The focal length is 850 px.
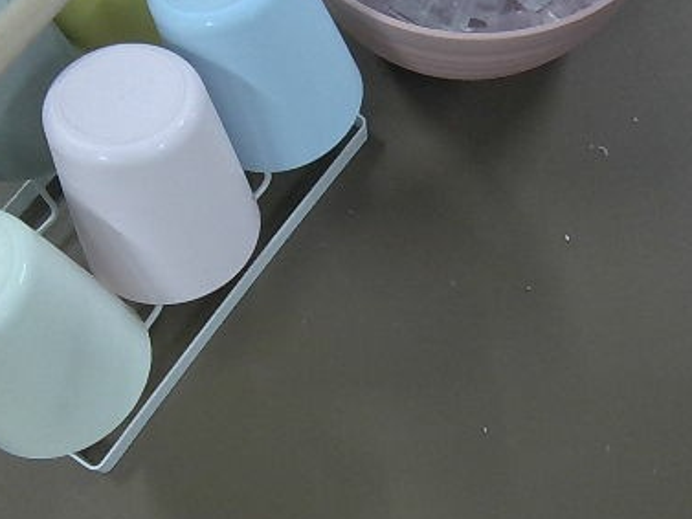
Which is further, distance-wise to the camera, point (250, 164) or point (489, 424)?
point (489, 424)

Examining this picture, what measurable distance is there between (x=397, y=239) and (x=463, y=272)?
0.129 ft

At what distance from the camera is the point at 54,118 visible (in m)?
0.309

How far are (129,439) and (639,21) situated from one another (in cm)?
35.9

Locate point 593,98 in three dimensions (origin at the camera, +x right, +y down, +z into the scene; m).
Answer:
(0.137, -0.089, 0.471)

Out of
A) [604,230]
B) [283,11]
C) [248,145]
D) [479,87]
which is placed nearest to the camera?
[283,11]

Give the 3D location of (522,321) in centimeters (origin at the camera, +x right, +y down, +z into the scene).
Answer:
(9.0, 3.2, 43.1)

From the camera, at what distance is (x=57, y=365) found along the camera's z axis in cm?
30.7

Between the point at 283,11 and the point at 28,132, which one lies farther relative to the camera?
the point at 28,132

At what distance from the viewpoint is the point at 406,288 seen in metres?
0.442

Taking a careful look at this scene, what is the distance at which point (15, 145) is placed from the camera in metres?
0.371

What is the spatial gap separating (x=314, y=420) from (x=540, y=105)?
21.2 centimetres

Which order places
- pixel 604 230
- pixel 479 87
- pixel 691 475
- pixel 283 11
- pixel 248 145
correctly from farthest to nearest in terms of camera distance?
pixel 479 87 → pixel 604 230 → pixel 691 475 → pixel 248 145 → pixel 283 11

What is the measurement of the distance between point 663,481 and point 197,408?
0.759 feet

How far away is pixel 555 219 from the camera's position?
449mm

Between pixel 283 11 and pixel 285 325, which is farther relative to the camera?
pixel 285 325

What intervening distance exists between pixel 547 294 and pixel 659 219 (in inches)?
2.89

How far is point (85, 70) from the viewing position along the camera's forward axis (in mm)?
318

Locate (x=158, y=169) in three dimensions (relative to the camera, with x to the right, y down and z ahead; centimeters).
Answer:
(-6.6, -3.2, 31.1)

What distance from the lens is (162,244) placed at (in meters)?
0.333

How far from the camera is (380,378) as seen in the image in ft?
1.400

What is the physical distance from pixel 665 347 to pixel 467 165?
0.141 m

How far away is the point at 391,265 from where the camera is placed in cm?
44.7
